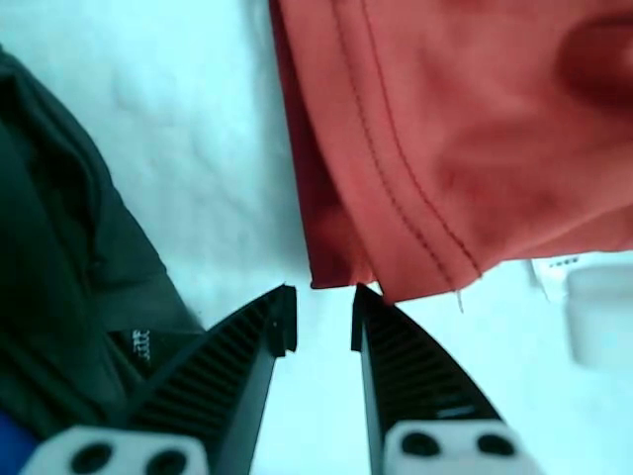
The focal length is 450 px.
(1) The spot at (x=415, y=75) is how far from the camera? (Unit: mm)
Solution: 110mm
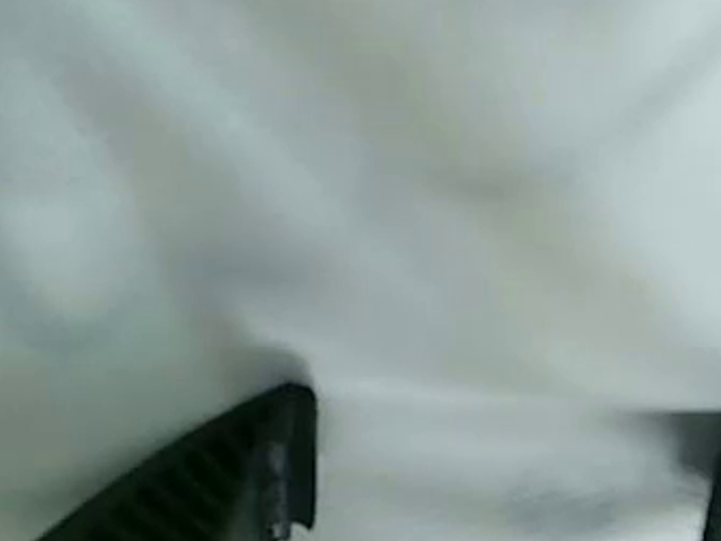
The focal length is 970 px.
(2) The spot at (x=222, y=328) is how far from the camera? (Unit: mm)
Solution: 123mm
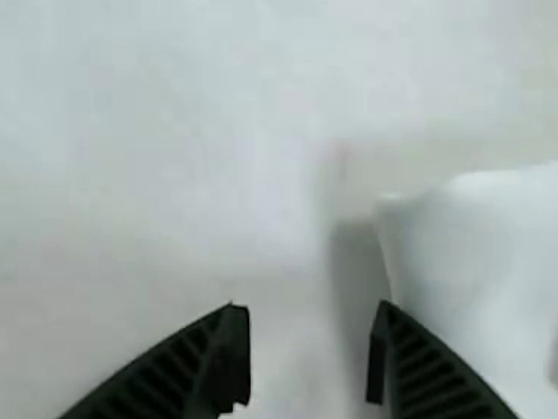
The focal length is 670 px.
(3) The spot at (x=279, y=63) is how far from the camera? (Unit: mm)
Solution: 142mm
